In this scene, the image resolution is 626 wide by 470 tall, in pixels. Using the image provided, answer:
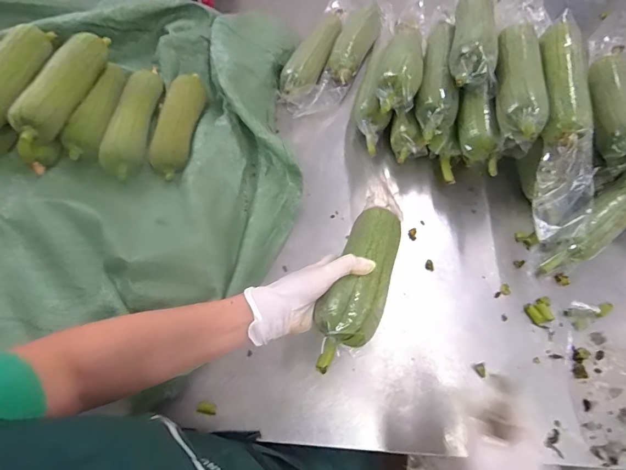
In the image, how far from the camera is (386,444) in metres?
0.479

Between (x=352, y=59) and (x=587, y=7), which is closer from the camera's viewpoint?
(x=352, y=59)

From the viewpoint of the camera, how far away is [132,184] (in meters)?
0.631

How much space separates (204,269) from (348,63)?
46.9cm

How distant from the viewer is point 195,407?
0.487m

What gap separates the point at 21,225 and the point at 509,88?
73.3cm

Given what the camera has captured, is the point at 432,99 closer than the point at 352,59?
Yes

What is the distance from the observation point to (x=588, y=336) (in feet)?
1.776

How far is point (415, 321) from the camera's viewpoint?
0.546 meters

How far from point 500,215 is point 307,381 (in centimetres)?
39.7

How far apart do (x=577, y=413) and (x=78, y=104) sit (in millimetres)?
849

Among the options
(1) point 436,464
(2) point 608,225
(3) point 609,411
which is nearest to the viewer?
(3) point 609,411

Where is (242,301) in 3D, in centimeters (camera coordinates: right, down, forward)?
(-7.1, 6.7, 39.4)

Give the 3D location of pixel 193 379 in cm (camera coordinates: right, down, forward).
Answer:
(-15.3, 18.5, 50.3)

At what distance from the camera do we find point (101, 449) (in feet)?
0.759

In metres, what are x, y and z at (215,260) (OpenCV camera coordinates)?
(-0.129, 0.034, 0.516)

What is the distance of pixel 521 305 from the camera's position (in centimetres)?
56.0

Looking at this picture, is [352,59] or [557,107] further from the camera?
[352,59]

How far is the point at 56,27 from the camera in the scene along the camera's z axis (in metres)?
0.728

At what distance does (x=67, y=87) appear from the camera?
2.021 ft

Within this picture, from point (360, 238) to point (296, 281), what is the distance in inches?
4.26

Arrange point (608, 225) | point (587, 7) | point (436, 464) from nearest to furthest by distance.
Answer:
point (608, 225) → point (436, 464) → point (587, 7)

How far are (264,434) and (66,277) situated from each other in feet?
1.155
